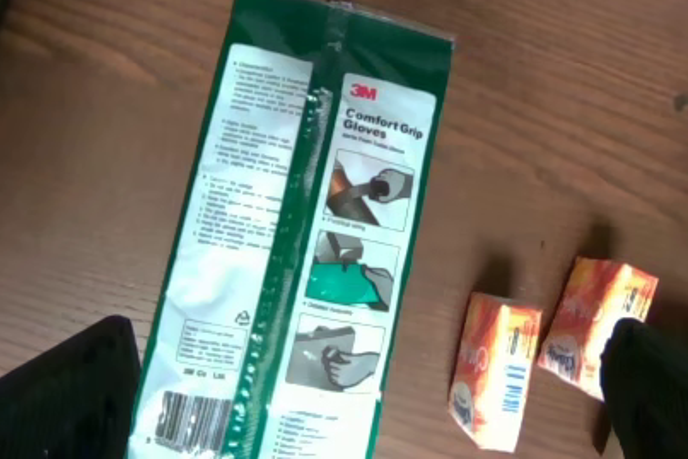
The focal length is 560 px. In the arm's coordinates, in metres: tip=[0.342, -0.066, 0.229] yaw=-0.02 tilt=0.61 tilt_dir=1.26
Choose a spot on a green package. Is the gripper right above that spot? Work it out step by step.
Green package: at (268, 354)
Spot straight below the gripper: (282, 261)
Offset right in the image ~ -0.006 m
Offset up in the image ~ -0.051 m
Image right, in the arm's axes = (cos(yaw), sin(yaw)) = (cos(-0.02), sin(-0.02)) = (1.000, -0.020)
Image up, in the arm's axes = (-sin(yaw), cos(yaw)) = (0.020, 1.000)
Move = offset right * image right + offset up * image up = -0.006 * (1.000, -0.020) + (-0.051) * (0.020, 1.000) = (-0.007, -0.051) m
New position = tip + move = (0.342, -0.066) + (-0.007, -0.051) = (0.335, -0.117) m
Distance to move = sqrt((-0.007)**2 + (-0.051)**2) = 0.051 m
Lined up (within 0.02 m)? 0.051 >= 0.02, so no
